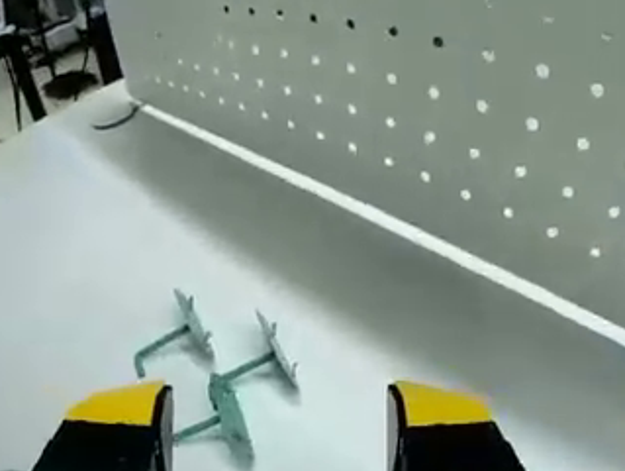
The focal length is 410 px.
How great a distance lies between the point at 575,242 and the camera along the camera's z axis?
17.8 cm

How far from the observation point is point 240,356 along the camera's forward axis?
0.203 metres

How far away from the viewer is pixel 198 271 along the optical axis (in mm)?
247

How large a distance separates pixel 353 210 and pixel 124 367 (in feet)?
0.574

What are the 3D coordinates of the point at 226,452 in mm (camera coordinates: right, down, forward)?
(-37, 99, 166)

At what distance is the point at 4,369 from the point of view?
0.189 metres

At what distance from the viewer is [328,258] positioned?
250 millimetres

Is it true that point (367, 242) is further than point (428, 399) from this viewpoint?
Yes

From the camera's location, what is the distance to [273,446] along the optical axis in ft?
0.551

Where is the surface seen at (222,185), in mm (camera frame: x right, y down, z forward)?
(-69, -38, 311)

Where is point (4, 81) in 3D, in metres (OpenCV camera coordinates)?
(-3.003, -1.447, 3.017)

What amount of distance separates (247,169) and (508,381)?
24.0 centimetres

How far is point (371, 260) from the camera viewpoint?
246 mm

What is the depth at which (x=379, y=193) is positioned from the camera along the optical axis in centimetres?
25.6

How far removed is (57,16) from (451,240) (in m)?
5.021

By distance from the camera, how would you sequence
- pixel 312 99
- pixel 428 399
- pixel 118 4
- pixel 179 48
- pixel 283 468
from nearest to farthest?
1. pixel 428 399
2. pixel 283 468
3. pixel 312 99
4. pixel 179 48
5. pixel 118 4

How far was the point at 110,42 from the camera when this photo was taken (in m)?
2.161

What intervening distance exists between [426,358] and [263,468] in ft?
0.307

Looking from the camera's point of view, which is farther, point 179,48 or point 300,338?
point 179,48

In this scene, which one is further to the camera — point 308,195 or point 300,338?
point 308,195

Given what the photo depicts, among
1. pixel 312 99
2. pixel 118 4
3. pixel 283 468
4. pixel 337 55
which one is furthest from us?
pixel 118 4

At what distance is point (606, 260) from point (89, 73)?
3501 millimetres

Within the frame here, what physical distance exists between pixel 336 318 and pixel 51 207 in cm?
25.9
